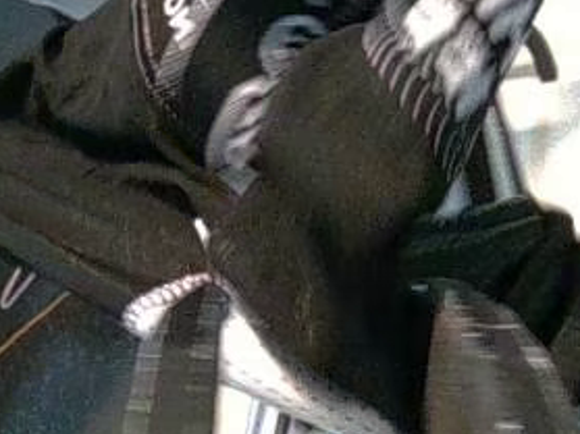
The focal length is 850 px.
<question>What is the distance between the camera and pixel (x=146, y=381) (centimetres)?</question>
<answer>8.2 cm</answer>
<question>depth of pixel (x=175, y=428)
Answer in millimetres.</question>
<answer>78 mm</answer>
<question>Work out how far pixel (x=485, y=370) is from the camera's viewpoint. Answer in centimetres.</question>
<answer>8.9 cm</answer>
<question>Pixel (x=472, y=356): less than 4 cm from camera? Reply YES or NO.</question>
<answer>NO</answer>
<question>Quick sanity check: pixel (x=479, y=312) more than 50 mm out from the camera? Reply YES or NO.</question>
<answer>YES</answer>
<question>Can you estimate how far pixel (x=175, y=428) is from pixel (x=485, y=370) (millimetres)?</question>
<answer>33 mm</answer>
